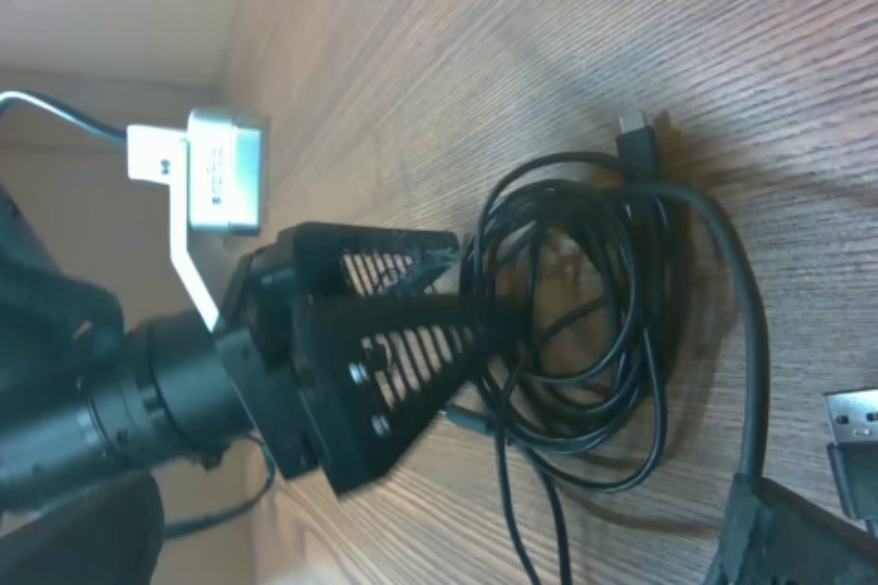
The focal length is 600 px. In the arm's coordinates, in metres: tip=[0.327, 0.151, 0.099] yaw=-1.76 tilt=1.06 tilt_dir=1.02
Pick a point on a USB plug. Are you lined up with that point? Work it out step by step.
USB plug: at (869, 456)
Going straight down, the gripper lands at: (819, 399)
Gap right in the image: about 0.014 m
Gap up in the image: about -0.010 m
Image right, in the arm's axes = (cos(yaw), sin(yaw)) = (cos(-1.76), sin(-1.76)) = (-0.188, -0.982)
Image up, in the arm's axes = (-sin(yaw), cos(yaw)) = (0.982, -0.188)
Move = gap right * image right + gap up * image up = 0.014 * (-0.188, -0.982) + (-0.010) * (0.982, -0.188) = (-0.012, -0.012) m
Goal = tip + move = (0.327, 0.151) + (-0.012, -0.012) = (0.315, 0.139) m
Length of the move = sqrt((-0.012)^2 + (-0.012)^2) = 0.017 m
Lined up (within 0.02 m)? 0.017 < 0.02, so yes
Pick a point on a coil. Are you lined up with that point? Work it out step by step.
Coil: at (591, 324)
Going straight down, the gripper lands at: (819, 399)
Gap right in the image: about -0.084 m
Gap up in the image: about 0.006 m
Image right, in the arm's axes = (cos(yaw), sin(yaw)) = (cos(-1.76), sin(-1.76)) = (-0.188, -0.982)
Image up, in the arm's axes = (-sin(yaw), cos(yaw)) = (0.982, -0.188)
Move = gap right * image right + gap up * image up = -0.084 * (-0.188, -0.982) + 0.006 * (0.982, -0.188) = (0.022, 0.081) m
Goal = tip + move = (0.327, 0.151) + (0.022, 0.081) = (0.349, 0.232) m
Length of the move = sqrt(0.022^2 + 0.081^2) = 0.084 m
Lined up (within 0.02 m)? 0.084 >= 0.02, so no
